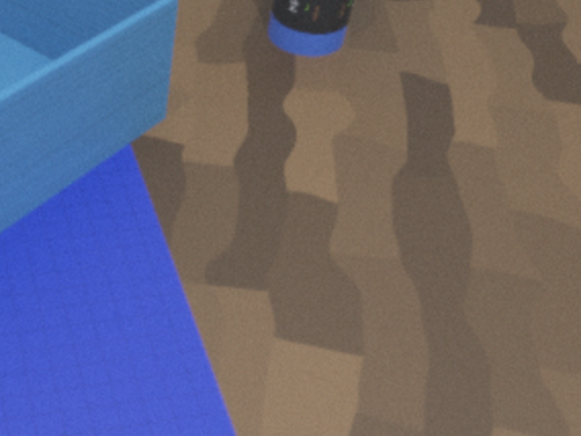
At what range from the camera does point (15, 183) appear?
407 mm

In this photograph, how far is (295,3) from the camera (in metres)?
0.557

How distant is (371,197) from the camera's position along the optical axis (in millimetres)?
484

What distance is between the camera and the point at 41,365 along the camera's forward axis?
1.186 feet

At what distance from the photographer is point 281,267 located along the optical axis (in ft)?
1.421
